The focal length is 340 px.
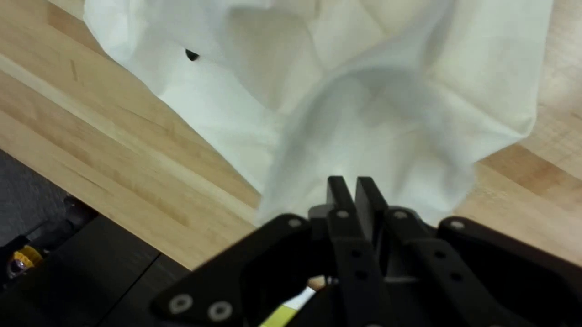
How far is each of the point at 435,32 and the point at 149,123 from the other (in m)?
0.30

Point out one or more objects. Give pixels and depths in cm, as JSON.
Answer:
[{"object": "bag", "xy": [332, 100], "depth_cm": 24.6}]

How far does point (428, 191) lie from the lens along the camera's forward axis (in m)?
0.26

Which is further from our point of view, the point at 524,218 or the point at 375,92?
the point at 524,218

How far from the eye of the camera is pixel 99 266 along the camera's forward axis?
78.49 inches

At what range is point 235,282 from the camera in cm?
8.9

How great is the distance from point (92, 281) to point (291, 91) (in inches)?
85.06

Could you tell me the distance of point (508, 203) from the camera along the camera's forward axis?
0.863 feet

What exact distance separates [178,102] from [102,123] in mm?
137

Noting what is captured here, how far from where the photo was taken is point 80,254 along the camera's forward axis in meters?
2.00

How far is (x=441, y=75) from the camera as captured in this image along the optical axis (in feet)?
0.73

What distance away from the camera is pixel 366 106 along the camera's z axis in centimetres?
24.7

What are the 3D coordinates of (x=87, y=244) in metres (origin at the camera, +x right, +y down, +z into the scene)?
(-1.240, 0.494, 2.042)

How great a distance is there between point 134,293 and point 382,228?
7.251 ft

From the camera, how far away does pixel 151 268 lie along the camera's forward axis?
2.08 m

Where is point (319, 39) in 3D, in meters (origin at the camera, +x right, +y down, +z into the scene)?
(0.021, -0.089, 0.241)

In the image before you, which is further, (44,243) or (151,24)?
(44,243)

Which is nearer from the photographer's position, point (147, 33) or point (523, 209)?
point (523, 209)
